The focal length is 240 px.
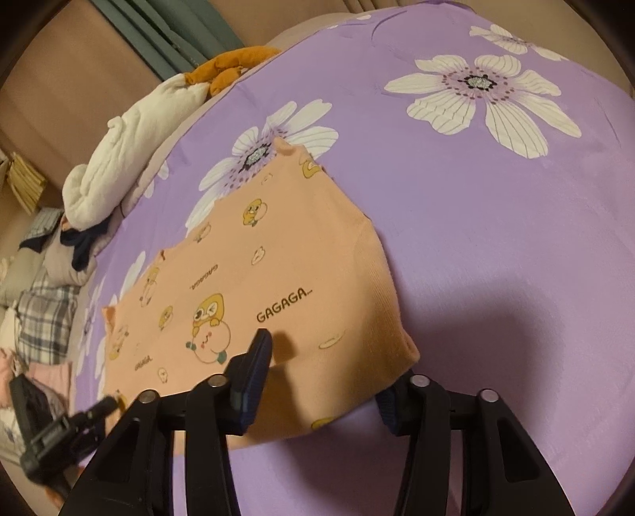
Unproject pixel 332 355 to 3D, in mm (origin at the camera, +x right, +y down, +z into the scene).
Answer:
(7, 37, 106)

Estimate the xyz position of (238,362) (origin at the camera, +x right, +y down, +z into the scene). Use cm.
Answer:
(-3.1, 3.6, 9.0)

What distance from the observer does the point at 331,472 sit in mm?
89

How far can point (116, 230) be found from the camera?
546 mm

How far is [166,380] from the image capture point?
0.496 ft

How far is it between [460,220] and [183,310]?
20.4 centimetres

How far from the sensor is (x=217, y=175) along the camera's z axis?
1.044 ft

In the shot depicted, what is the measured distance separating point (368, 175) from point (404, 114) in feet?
0.302

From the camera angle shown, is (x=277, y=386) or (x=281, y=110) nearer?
(x=277, y=386)

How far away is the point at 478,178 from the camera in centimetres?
12.4

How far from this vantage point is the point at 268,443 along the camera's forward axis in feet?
0.360

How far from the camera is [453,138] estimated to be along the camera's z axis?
148 millimetres

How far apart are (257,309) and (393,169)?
133 mm

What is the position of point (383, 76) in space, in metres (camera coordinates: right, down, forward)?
(0.092, -0.270, 0.248)

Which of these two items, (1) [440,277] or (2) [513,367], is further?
(1) [440,277]

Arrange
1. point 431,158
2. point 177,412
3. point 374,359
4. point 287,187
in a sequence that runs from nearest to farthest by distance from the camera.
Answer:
point 177,412, point 374,359, point 431,158, point 287,187

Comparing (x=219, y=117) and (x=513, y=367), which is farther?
(x=219, y=117)

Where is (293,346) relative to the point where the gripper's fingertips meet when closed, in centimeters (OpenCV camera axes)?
(-1.3, 0.0, -1.0)

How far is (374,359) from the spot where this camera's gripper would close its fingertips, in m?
0.041

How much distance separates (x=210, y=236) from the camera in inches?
7.99

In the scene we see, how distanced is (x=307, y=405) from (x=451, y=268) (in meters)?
0.097

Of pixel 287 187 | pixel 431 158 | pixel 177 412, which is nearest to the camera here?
pixel 177 412

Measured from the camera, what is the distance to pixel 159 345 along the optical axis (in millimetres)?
171

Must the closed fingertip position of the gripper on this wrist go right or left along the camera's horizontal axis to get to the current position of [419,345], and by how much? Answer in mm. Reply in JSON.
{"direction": "right", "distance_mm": 46}

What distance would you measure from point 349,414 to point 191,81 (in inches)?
31.35

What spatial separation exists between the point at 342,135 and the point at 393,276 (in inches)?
6.40

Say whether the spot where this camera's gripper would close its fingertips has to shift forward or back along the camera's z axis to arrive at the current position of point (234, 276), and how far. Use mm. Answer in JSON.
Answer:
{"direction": "forward", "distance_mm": 33}
